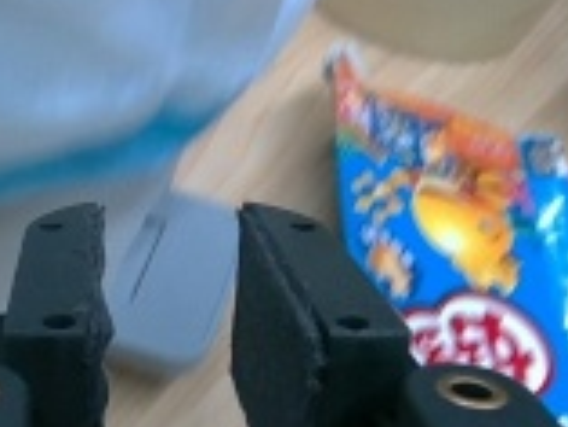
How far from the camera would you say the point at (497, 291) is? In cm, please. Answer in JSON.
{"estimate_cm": 30.0}
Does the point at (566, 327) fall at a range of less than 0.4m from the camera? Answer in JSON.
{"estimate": true}
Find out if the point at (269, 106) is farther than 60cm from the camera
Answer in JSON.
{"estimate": false}
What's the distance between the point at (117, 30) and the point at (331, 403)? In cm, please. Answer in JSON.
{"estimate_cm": 6.3}
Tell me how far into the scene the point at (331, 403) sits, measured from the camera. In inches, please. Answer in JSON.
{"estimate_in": 3.3}
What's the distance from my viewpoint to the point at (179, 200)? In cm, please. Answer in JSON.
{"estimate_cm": 27.2}
